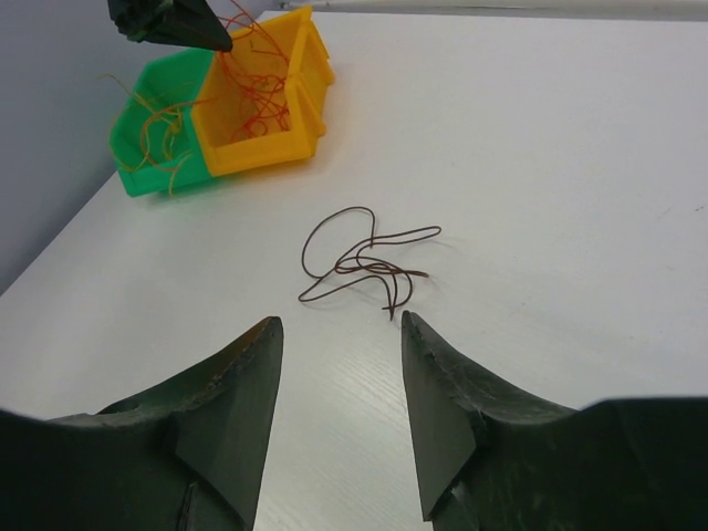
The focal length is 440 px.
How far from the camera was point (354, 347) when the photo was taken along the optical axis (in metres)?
0.330

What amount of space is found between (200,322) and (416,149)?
0.258 metres

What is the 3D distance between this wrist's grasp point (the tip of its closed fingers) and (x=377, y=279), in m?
0.207

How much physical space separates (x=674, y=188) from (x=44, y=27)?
67.0 cm

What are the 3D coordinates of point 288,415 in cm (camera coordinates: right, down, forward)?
(-5.0, 10.8, 32.1)

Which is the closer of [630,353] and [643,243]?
[630,353]

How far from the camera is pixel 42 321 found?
1.608 ft

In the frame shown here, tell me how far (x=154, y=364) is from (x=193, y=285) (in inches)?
3.20

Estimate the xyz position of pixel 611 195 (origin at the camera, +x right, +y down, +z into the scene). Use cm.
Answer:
(18.8, -5.4, 31.9)

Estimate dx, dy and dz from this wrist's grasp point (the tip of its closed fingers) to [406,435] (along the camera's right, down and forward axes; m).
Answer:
(0.038, 0.089, 0.134)

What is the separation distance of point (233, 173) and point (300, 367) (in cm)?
26.7

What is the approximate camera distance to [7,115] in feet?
1.689

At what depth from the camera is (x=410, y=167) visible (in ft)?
1.333

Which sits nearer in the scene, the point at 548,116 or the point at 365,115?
the point at 548,116

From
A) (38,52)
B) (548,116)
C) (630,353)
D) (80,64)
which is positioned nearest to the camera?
(630,353)

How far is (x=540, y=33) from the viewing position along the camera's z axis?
0.438 metres

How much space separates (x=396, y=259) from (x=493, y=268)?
7.8cm

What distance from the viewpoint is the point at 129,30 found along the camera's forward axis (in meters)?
0.381

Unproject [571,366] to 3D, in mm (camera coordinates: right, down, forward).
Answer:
(133, 61, 269)

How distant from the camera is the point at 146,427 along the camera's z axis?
0.056 meters

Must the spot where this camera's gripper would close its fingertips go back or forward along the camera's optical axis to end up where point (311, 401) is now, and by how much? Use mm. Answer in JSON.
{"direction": "forward", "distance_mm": 171}

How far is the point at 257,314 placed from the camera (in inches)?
14.98

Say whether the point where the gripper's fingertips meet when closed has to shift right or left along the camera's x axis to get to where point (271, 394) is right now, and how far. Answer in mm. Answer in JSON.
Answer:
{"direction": "left", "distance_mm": 20}

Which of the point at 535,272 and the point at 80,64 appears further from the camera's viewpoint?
the point at 80,64

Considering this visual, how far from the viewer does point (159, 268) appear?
1.516 ft

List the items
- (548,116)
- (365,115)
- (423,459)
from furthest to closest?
(365,115)
(548,116)
(423,459)

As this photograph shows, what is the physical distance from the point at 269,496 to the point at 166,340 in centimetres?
18.3
